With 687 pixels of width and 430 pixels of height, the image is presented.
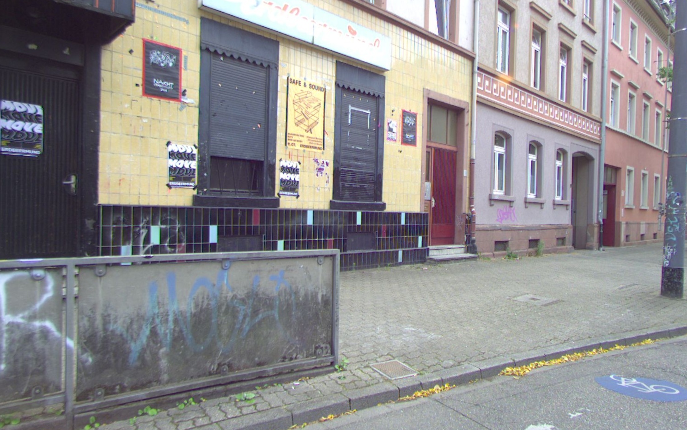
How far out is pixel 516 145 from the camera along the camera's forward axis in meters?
13.6

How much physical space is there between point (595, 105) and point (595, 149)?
64.7 inches

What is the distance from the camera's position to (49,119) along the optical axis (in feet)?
18.3

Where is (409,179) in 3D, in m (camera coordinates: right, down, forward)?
(1.47, -0.76, 10.24)

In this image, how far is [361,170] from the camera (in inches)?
362

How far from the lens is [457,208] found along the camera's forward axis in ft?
38.9

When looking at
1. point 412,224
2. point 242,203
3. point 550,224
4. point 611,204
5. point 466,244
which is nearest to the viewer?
point 242,203

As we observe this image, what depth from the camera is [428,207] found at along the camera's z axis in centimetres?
1108

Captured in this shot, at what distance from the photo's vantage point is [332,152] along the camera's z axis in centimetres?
857

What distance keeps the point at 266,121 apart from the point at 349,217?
2.40 meters

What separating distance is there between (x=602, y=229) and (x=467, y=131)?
10568 millimetres

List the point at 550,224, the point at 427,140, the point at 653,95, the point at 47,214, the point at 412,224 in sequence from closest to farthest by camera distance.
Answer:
the point at 47,214 → the point at 412,224 → the point at 427,140 → the point at 550,224 → the point at 653,95

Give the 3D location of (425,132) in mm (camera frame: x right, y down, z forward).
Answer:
(2295, -2217, 12809)

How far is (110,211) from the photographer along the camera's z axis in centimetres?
583

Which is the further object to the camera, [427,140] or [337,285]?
[427,140]

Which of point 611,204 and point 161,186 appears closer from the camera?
point 161,186

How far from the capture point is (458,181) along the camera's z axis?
467 inches

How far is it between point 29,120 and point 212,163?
244 centimetres

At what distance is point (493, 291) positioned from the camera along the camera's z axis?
7.75 metres

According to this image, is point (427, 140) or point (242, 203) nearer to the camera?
point (242, 203)

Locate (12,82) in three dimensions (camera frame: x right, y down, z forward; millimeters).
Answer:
(-3885, -1495, 5345)

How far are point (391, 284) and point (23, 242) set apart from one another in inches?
208

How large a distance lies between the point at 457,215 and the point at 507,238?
96.4 inches
